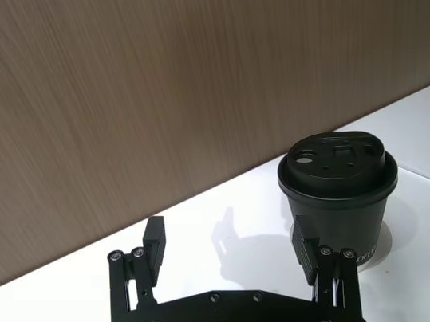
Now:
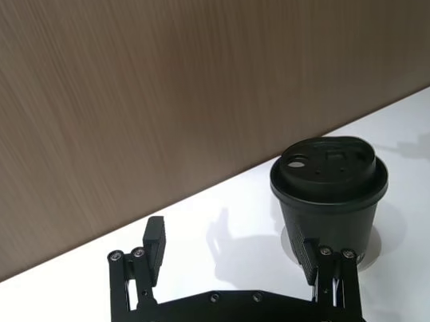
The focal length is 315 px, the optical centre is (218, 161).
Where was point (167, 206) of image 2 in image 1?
[175, 203]
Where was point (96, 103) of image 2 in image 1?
[103, 102]
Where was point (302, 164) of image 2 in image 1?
[310, 160]
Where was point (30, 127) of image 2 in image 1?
[39, 127]
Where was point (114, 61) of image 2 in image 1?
[120, 61]
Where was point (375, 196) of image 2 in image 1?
[384, 191]
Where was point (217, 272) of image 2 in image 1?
[223, 271]
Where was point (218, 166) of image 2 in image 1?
[227, 163]
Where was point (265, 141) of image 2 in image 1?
[273, 138]
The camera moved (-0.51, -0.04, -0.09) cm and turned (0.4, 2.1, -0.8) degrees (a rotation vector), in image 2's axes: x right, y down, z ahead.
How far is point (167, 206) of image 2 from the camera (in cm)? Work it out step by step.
Same point in image 1: (175, 203)
Lens distortion: small
With the camera's turn undone = (175, 203) rotated by (-0.4, -2.1, 0.8) degrees = (163, 205)
Shift in x = 163 - 167 = -4 px, too small to triangulate
Depth: about 41.1 cm
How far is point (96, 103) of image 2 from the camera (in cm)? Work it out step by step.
Same point in image 1: (103, 102)
Lens distortion: small
With the camera's turn undone = (103, 102) rotated by (-0.4, -2.1, 0.8) degrees = (91, 102)
Shift in x = 91 - 96 = -5 px, too small to triangulate
Depth: about 32.2 cm
